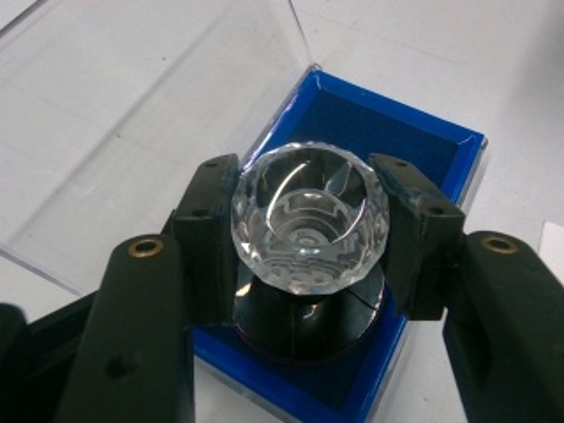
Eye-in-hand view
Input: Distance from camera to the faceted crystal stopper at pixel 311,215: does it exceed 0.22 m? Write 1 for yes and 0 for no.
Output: 0
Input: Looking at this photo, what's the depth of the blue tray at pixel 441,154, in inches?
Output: Roughly 6.3 in from the viewpoint.
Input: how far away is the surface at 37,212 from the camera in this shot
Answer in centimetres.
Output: I'd say 17.1 cm.
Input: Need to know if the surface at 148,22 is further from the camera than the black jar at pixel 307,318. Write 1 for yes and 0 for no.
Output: 1
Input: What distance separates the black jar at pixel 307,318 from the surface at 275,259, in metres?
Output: The distance is about 0.030 m.
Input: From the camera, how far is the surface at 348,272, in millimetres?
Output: The depth is 88 mm.
